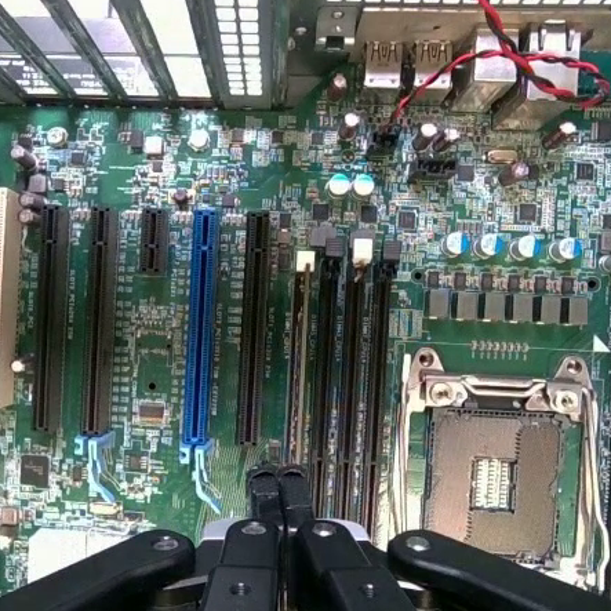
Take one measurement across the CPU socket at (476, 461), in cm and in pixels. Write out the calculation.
Actual size ≈ 7.6 cm
Opposite edges: (392, 457), (598, 469)
Size in the image = sqrt((598 - 392)^2 + (469 - 457)^2) = 206 px
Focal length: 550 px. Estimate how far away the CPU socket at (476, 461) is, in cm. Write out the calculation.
Depth = focal length * actual size / size in the image = 550 * 7.6 / 206 = 20.3 cm
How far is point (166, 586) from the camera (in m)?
0.097
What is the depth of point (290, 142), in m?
0.214
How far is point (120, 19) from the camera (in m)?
0.158
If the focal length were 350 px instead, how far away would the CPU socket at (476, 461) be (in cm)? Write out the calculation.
Depth = focal length * actual size / size in the image = 350 * 7.6 / 206 = 12.9 cm
